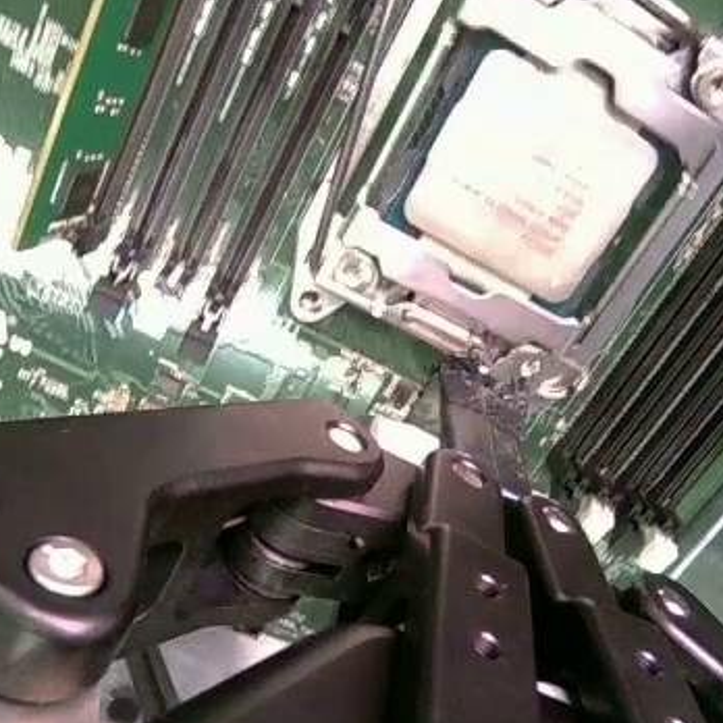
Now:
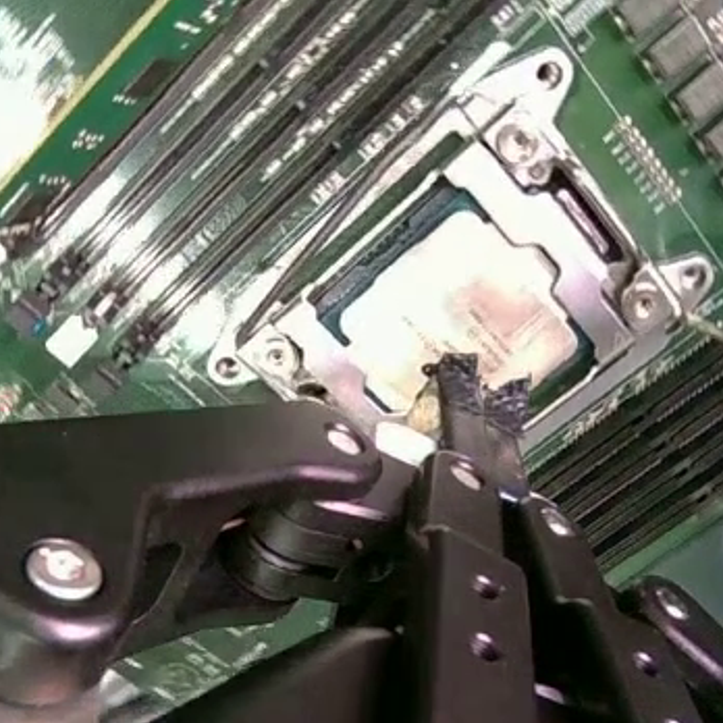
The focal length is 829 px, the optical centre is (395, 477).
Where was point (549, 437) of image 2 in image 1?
[658, 271]
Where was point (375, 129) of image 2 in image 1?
[377, 0]
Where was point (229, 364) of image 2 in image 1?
[312, 298]
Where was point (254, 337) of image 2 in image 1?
[327, 260]
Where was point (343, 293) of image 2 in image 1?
[400, 185]
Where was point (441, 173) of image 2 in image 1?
[457, 19]
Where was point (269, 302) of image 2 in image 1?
[328, 217]
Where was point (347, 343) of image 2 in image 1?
[420, 235]
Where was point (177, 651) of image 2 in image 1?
hidden
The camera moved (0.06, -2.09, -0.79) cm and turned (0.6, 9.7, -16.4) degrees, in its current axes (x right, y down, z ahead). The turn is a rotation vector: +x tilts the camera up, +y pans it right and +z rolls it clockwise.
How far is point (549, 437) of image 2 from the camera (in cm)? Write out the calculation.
Same point in image 1: (658, 271)
Lens distortion: small
Without the rotation = (658, 271) rotated by (-0.6, -9.7, 16.4) degrees = (555, 348)
Disparity in y = 348 − 437 = -89 px
Pixels from centre = 348 − 477 = -129 px
Depth = (focal length × move down − pixels from centre × move ahead) ÷ disparity = (829 × (-2.09) − (-129) × (-0.79)) ÷ (-89) = (-1732.61 − 101.91) ÷ (-89) = -1834.52 ÷ (-89) = 20.6 cm
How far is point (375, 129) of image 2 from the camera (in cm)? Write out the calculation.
Same point in image 1: (377, 0)
Lens distortion: small
Without the rotation = (377, 0) rotated by (-0.6, -9.7, 16.4) degrees = (373, 4)
Disparity in y = 4 − 129 = -125 px
Pixels from centre = 4 − 477 = -473 px
Depth = (focal length × move down − pixels from centre × move ahead) ÷ disparity = (829 × (-2.09) − (-473) × (-0.79)) ÷ (-125) = (-1732.61 − 373.67) ÷ (-125) = -2106.28 ÷ (-125) = 16.9 cm
